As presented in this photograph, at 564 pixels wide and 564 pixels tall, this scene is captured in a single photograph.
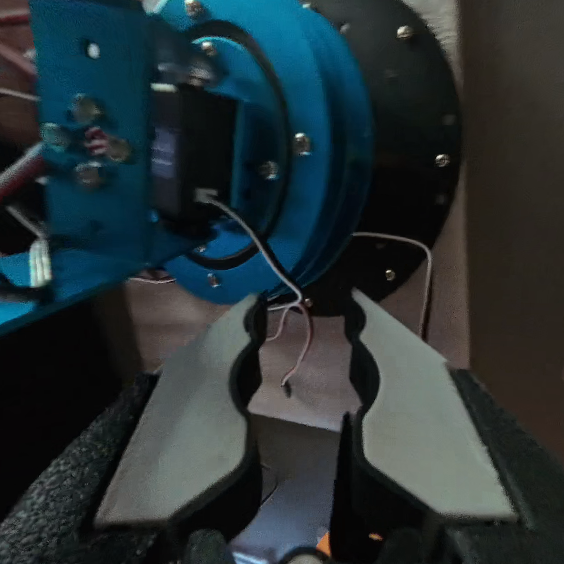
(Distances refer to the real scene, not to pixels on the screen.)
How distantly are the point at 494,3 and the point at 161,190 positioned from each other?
152mm

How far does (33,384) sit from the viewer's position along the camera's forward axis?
0.404m

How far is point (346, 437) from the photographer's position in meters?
0.233

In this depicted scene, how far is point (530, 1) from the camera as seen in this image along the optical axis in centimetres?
15.7

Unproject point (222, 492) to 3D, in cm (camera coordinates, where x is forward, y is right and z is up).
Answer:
(6.3, -1.0, -3.7)

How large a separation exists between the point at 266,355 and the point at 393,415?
19.8 centimetres

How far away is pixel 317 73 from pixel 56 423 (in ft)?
1.428

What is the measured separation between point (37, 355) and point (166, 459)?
423mm

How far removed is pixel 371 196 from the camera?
19.5cm

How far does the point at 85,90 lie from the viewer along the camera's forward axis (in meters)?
0.095

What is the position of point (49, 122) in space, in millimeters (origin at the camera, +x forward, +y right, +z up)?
(99, -53, 35)

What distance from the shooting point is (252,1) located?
5.57 inches

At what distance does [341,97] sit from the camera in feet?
0.453

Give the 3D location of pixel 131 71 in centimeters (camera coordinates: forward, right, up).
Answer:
(9.2, -3.1, 4.3)

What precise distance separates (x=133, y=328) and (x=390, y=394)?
0.356 meters

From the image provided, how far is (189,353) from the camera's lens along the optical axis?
10.0 centimetres

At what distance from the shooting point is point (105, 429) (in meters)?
0.078
